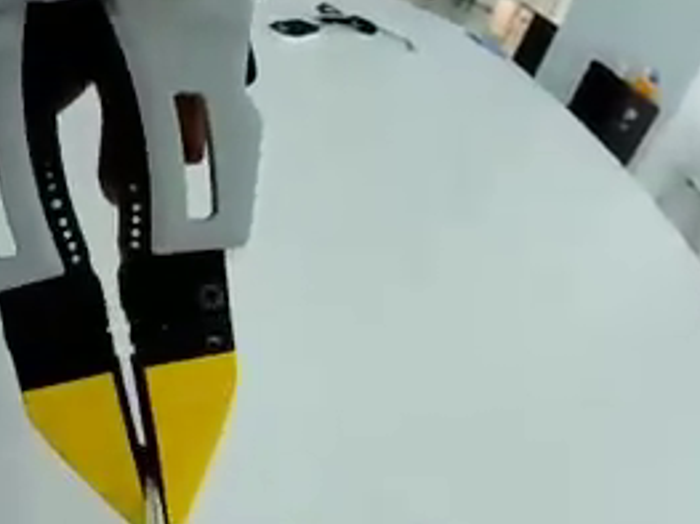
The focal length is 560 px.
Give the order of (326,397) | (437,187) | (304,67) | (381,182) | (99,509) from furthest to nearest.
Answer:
1. (304,67)
2. (437,187)
3. (381,182)
4. (326,397)
5. (99,509)

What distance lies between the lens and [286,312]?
338mm

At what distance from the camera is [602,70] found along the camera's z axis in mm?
2292

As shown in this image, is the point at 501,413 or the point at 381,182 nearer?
the point at 501,413

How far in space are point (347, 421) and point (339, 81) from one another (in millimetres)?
526

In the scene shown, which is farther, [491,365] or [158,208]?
[491,365]

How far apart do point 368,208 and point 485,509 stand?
265 millimetres

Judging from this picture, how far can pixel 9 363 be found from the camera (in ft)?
0.73

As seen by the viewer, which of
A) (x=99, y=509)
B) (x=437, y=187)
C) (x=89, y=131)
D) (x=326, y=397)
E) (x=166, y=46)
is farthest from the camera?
(x=437, y=187)

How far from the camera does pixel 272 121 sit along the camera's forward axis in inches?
21.02

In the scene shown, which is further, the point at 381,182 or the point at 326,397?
the point at 381,182

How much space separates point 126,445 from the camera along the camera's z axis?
116 millimetres

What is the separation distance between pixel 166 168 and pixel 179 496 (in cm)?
7.7

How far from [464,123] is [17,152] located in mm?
785

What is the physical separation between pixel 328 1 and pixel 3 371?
111.7 cm

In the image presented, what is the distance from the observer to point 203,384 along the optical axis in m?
0.12

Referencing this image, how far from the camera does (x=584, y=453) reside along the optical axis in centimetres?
38.4

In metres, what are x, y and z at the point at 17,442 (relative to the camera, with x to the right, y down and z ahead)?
(-0.136, 0.076, 0.197)

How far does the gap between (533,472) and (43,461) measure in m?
0.29

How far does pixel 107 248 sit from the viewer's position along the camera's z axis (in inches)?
12.07

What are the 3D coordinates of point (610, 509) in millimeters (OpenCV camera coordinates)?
(205, 164, 355)

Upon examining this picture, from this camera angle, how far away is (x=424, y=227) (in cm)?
50.3

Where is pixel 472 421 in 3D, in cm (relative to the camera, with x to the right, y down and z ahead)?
(8.2, 9.7, 34.6)
